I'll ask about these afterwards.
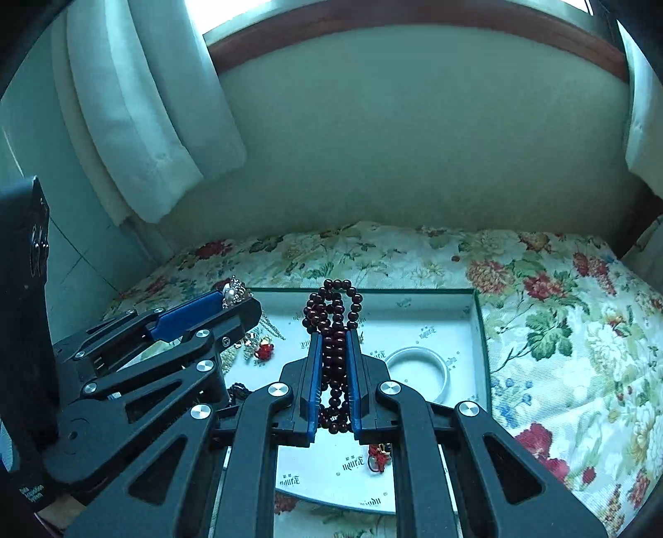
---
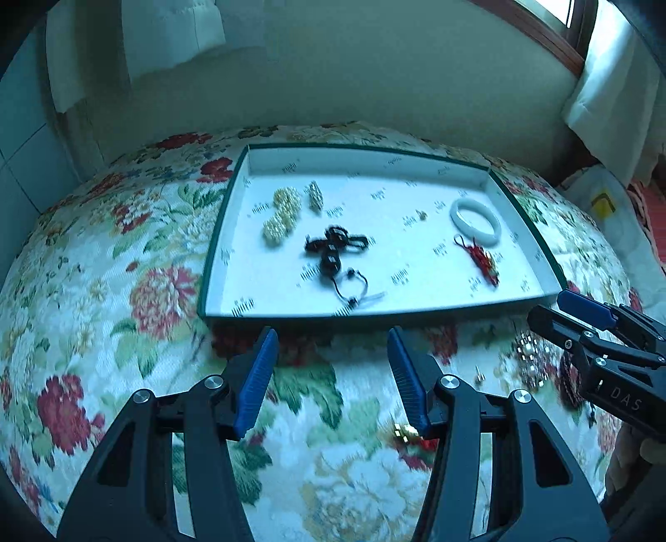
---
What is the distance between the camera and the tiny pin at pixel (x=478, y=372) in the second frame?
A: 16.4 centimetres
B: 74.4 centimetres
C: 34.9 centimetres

A: 16.4 centimetres

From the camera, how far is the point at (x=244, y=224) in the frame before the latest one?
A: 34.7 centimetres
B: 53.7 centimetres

B: 53.7 centimetres

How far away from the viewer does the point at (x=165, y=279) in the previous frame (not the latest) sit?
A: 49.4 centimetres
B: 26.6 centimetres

A: 49.4 centimetres

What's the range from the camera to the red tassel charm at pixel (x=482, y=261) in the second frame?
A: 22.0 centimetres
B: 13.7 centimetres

A: 22.0 centimetres

